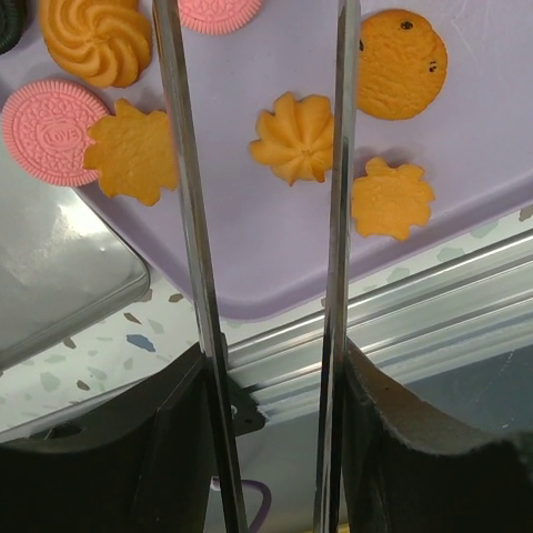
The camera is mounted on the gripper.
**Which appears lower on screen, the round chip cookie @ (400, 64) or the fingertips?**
the fingertips

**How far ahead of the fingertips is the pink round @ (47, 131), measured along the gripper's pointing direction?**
around 8.2 centimetres

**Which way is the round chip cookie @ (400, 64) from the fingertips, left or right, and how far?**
right: 4.8 centimetres

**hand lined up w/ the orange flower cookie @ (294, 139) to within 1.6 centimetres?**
no

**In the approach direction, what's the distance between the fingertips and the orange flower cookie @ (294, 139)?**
around 8.4 centimetres

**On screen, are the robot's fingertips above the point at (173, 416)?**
yes

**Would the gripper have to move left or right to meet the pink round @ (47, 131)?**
left

